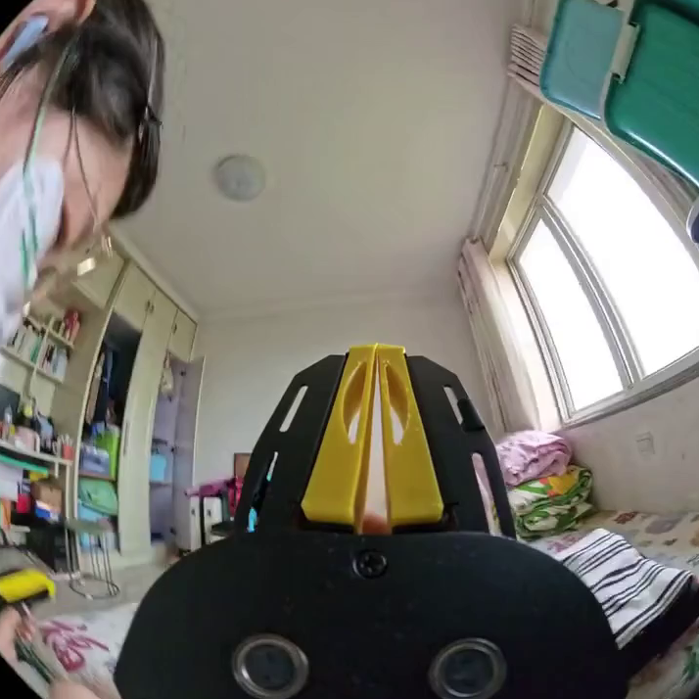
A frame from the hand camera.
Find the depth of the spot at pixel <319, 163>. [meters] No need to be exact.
Estimated at 3.04 m.
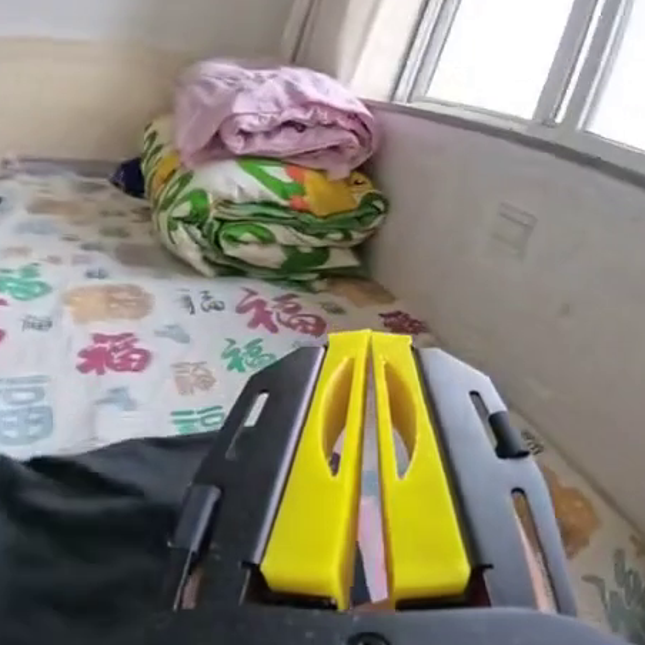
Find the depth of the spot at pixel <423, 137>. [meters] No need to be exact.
Estimated at 1.65 m.
